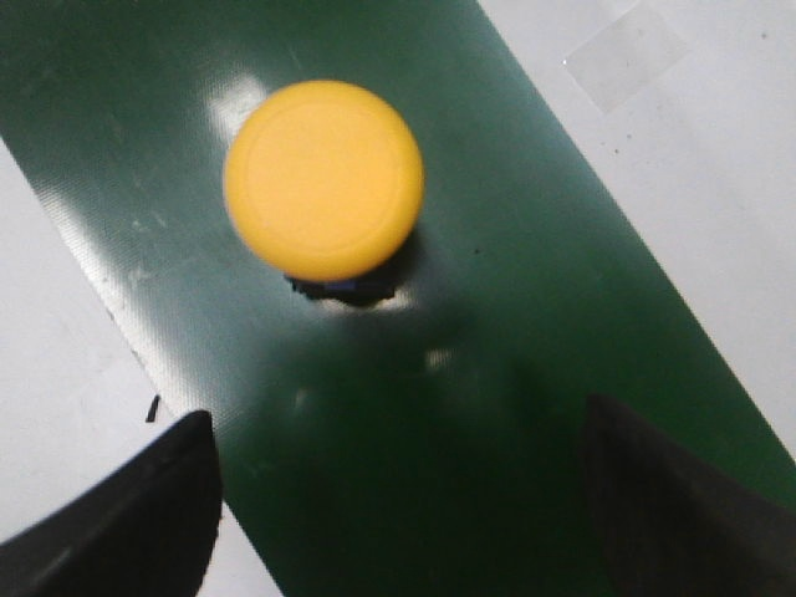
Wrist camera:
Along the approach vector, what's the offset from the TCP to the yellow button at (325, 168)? 1.0 centimeters
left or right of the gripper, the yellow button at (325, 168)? Left
